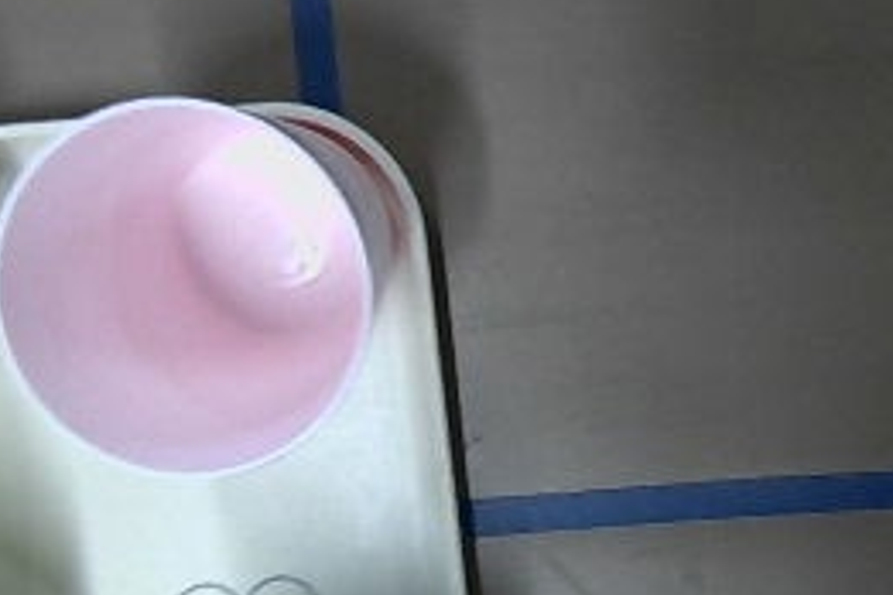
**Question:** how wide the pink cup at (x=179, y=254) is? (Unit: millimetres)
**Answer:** About 81 millimetres across.

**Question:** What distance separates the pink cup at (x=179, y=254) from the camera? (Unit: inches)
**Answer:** Its depth is about 15.0 inches.

